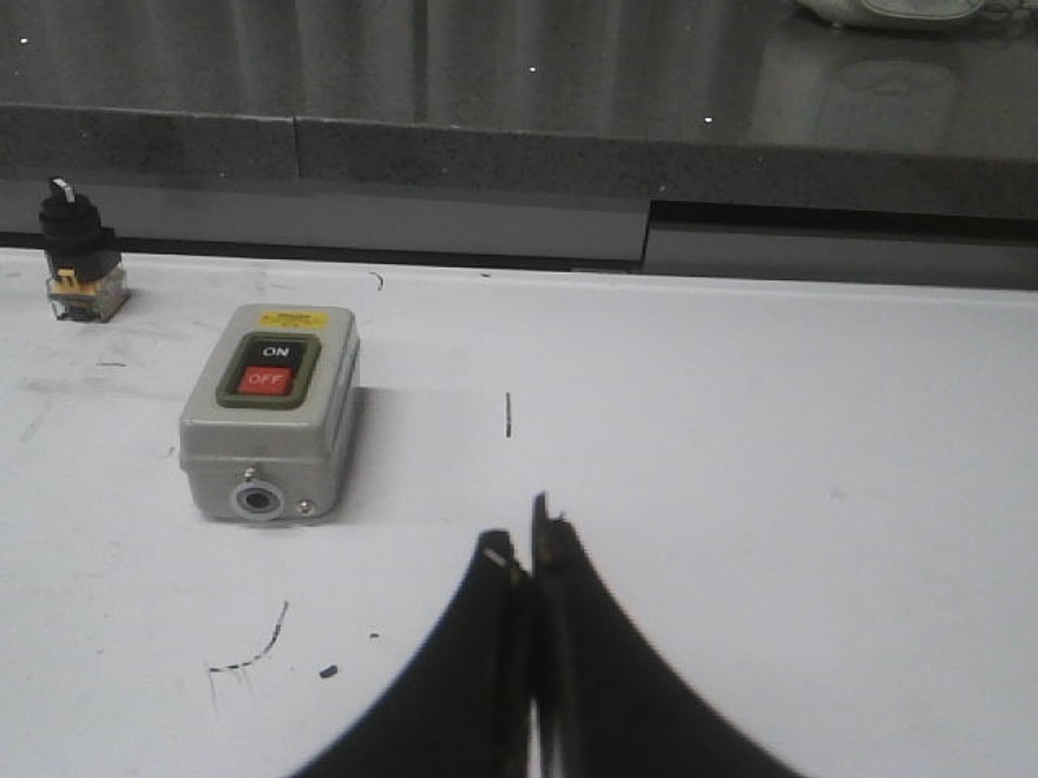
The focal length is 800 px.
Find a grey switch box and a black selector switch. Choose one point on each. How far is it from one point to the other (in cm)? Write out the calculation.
Grey switch box: at (273, 412), depth ≈ 30.7 cm
Black selector switch: at (78, 256), depth ≈ 43.0 cm
Offset across the image ≈ 16.0 cm
Depth offset = 43.0 - 30.7 = 12.3 cm
Distance = √(offset across the image² + depth offset²) = √(16.0² + 12.3²) = 20.2 cm
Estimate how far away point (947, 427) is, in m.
0.413
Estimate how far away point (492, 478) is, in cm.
36.0
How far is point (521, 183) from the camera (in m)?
0.497
